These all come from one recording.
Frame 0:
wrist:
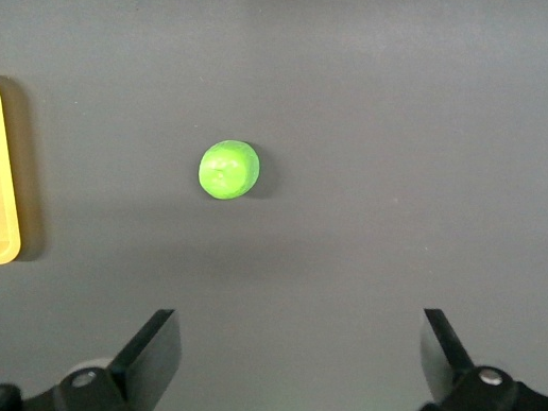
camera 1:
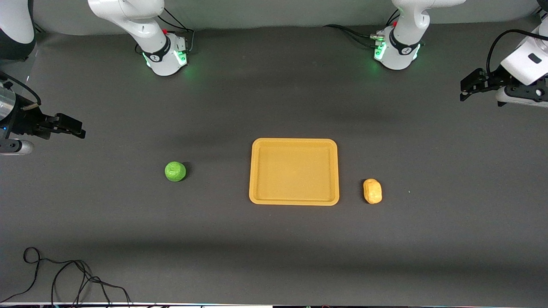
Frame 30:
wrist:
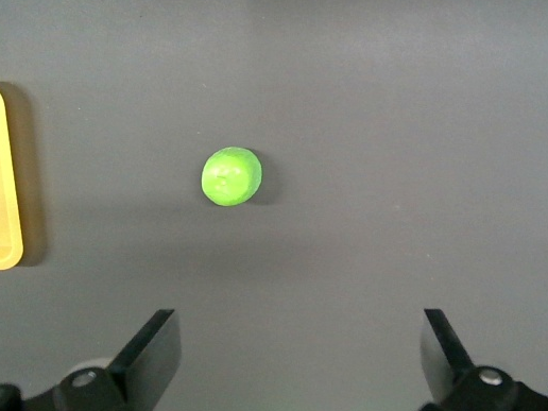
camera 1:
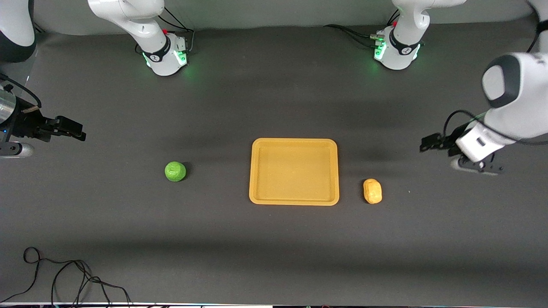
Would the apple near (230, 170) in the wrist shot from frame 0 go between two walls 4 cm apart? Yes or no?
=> no
